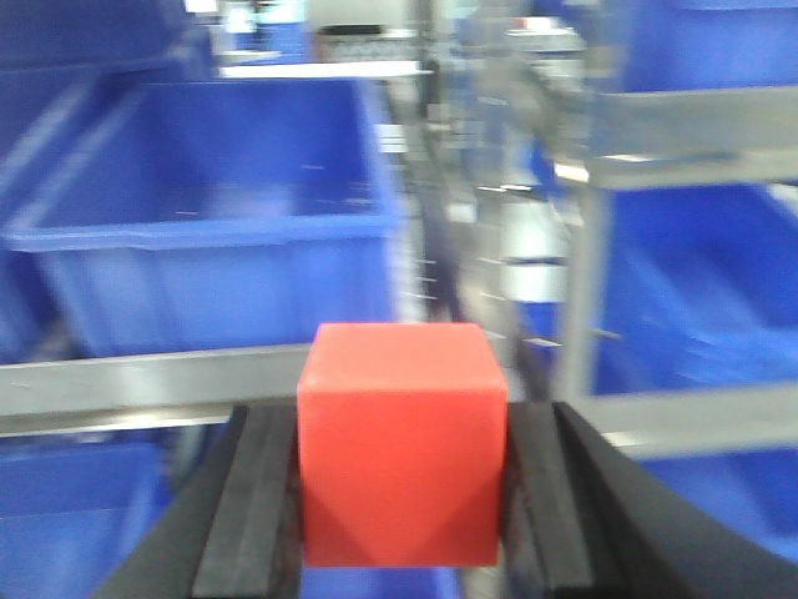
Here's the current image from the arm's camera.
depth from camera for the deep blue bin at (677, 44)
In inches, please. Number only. 25.7
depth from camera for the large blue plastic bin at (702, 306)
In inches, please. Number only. 38.9
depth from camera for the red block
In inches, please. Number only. 3.8
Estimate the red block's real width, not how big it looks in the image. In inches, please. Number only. 1.3
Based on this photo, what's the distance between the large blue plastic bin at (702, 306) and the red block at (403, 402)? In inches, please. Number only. 39.8
